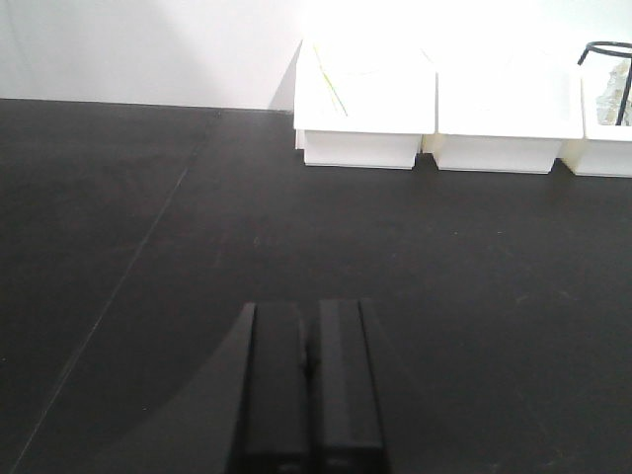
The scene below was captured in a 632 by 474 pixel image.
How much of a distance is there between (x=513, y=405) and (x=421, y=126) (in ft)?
1.027

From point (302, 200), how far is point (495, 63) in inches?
15.43

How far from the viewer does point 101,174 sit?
0.538 metres

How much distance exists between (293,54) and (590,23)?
1.352ft

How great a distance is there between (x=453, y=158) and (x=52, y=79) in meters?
0.603

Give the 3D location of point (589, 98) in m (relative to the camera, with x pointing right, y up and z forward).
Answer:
(0.305, 0.127, 0.537)

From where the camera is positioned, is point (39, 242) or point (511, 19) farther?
point (511, 19)

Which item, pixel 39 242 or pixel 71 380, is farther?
pixel 39 242

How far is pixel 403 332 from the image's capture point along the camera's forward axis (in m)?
0.340

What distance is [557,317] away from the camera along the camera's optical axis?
361 mm

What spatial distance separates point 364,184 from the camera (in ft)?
1.753

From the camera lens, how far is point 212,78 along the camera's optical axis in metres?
0.738

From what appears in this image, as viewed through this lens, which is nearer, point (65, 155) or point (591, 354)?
point (591, 354)

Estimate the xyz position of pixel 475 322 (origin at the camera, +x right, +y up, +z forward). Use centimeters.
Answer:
(12.0, -7.8, 35.2)

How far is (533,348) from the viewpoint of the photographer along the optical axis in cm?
33.3

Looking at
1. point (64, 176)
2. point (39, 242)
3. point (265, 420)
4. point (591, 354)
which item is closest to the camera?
point (265, 420)

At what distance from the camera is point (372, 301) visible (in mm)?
366

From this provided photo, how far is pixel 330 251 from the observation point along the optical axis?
422 mm

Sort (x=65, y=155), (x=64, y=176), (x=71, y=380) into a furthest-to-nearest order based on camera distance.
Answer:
(x=65, y=155) > (x=64, y=176) > (x=71, y=380)

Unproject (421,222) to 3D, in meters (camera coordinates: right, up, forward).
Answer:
(0.108, -0.008, 0.468)

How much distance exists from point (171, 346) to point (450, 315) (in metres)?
0.198

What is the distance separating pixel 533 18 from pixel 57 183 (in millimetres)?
643

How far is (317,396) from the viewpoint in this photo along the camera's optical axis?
0.082 metres
